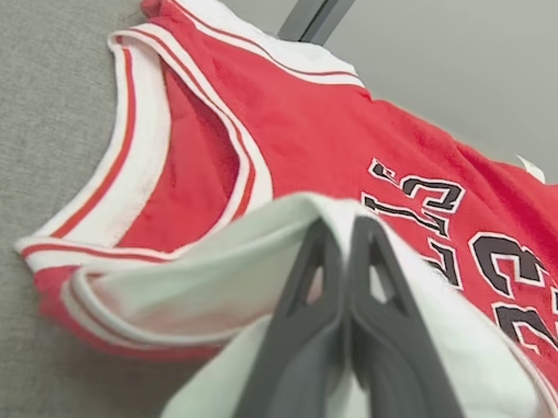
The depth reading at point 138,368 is 0.179 m.
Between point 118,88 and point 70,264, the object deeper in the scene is point 118,88.
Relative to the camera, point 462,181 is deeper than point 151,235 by 0.159 m.
